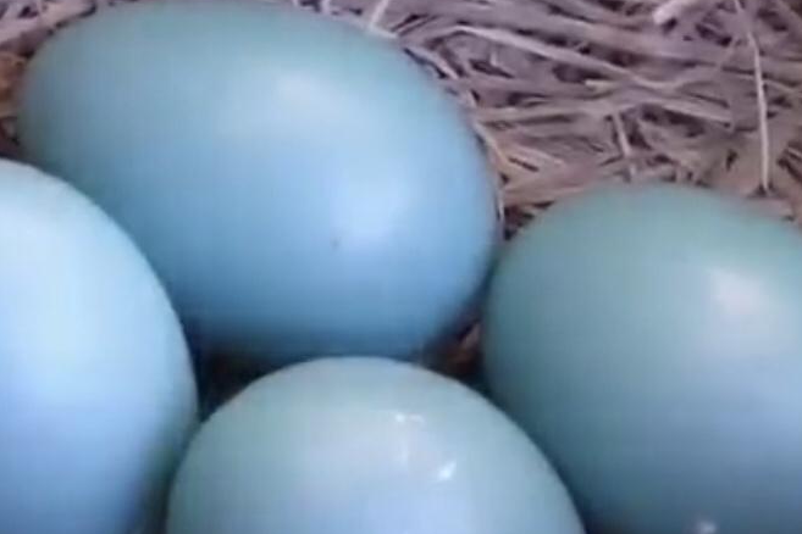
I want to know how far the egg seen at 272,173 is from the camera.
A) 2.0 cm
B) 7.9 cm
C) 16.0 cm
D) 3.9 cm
C
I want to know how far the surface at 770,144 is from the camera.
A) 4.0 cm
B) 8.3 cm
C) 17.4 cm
C
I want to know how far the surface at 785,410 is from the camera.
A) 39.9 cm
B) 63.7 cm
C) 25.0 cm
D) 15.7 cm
D
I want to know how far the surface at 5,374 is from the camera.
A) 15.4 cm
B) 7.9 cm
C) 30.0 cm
A
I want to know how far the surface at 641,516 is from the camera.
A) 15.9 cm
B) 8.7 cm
A
